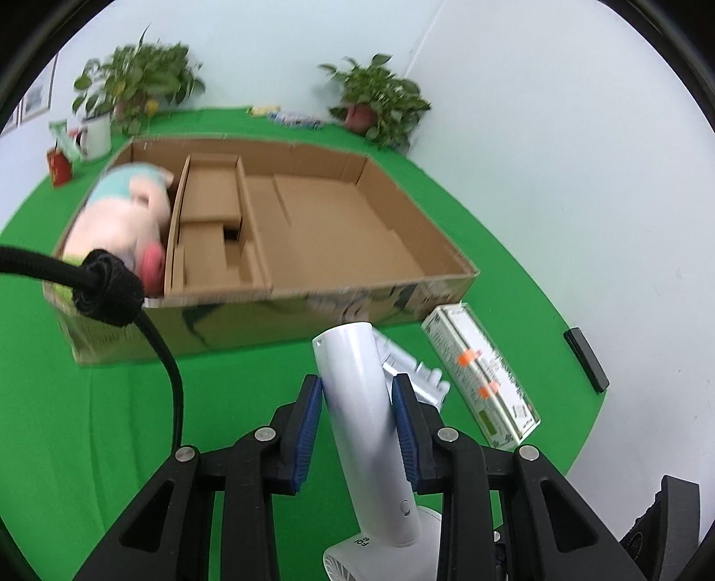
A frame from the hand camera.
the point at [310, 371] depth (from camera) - 9.4 inches
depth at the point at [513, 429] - 8.7 inches
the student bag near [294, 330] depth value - not in frame
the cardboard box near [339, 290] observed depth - 8.5 inches
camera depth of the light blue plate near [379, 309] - no light blue plate in this image
